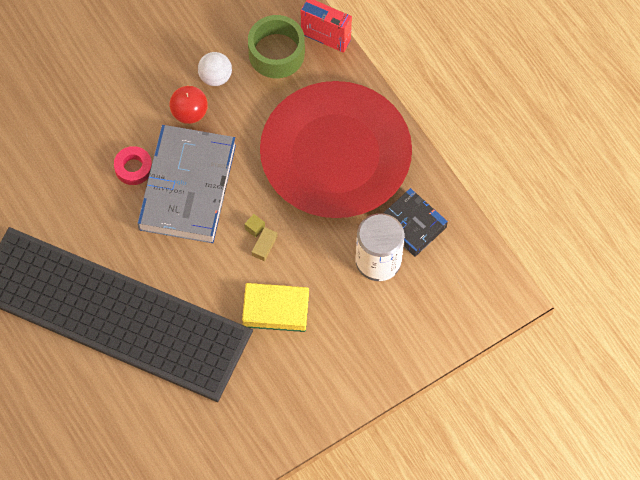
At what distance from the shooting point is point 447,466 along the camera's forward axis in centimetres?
356.0

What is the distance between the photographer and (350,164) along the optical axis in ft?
10.118

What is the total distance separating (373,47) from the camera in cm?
391.7

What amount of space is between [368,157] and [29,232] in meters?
0.567

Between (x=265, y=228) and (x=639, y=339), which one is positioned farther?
(x=639, y=339)

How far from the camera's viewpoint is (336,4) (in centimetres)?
395.7

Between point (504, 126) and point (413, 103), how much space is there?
19.3 centimetres

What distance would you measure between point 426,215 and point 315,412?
1.218 feet

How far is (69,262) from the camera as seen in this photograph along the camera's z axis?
9.837ft

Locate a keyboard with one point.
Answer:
[119, 315]

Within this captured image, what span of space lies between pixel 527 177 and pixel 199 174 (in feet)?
3.196

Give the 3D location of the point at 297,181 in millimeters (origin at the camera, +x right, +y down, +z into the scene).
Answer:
(-37, -96, 3067)

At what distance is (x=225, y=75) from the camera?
3.108 meters

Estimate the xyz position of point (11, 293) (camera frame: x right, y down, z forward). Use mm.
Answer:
(-491, 85, 2980)

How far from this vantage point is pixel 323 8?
122.42 inches

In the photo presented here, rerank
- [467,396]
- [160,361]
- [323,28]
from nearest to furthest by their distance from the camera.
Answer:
[160,361] → [323,28] → [467,396]

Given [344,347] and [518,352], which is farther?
[518,352]

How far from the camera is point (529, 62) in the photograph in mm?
3905

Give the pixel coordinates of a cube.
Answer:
(254,225)
